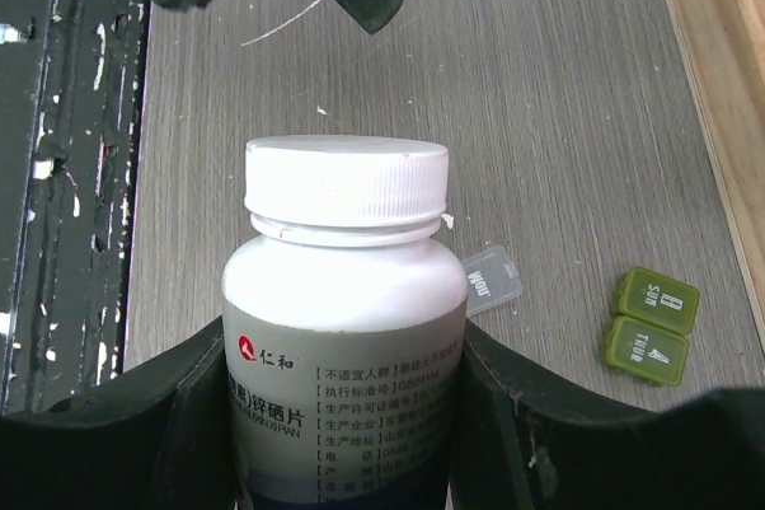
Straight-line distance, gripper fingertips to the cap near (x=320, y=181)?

7.0 centimetres.

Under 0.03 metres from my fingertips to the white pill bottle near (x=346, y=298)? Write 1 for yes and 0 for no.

0

